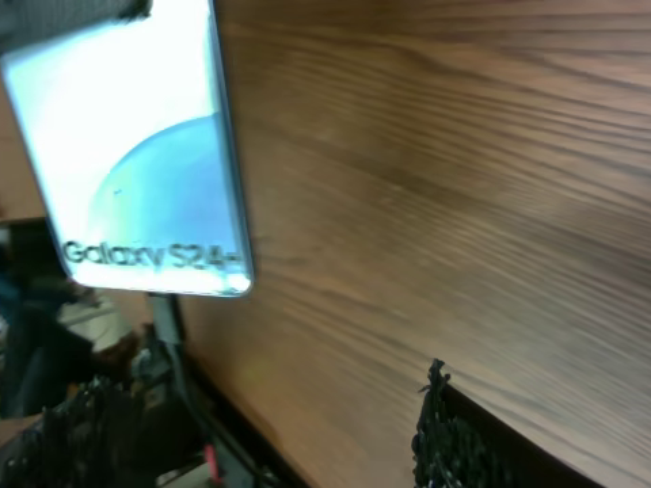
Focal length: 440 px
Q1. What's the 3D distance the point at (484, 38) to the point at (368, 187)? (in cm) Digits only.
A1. 10.6

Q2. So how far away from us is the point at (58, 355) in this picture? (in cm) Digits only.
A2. 147.7

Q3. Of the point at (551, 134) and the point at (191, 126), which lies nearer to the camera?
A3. point at (191, 126)

